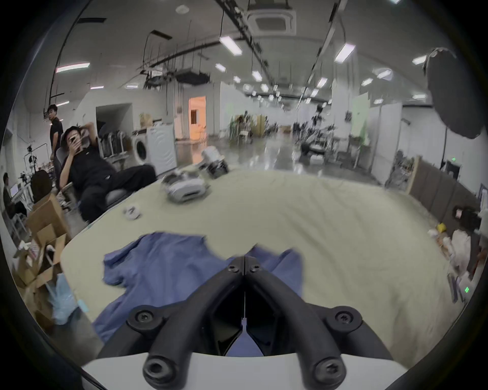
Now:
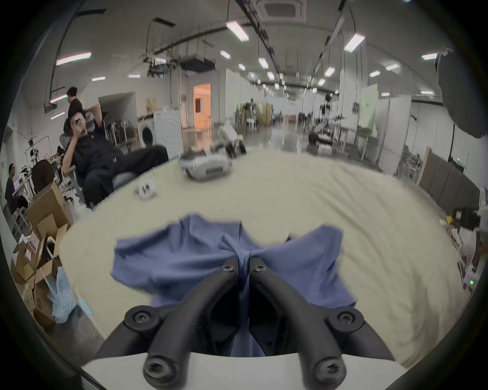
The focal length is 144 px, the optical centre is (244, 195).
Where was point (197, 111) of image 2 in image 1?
[193, 123]
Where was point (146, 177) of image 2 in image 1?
[132, 199]
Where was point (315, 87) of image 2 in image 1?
[309, 98]
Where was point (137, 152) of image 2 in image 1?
[128, 170]
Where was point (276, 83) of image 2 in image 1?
[270, 94]
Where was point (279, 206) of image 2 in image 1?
[243, 230]
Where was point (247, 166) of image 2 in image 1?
[225, 187]
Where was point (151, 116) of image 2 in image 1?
[144, 131]
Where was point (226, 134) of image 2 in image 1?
[208, 155]
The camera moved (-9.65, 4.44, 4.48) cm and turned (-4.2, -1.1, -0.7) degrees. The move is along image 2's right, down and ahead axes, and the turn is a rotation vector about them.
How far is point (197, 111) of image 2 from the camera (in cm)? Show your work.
In image 1: (193, 123)
Lens distortion: too large to triangulate
Depth ~ 613.0 cm
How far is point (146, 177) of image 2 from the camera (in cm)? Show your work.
In image 1: (132, 199)
Lens distortion: too large to triangulate
Depth ~ 58.3 cm
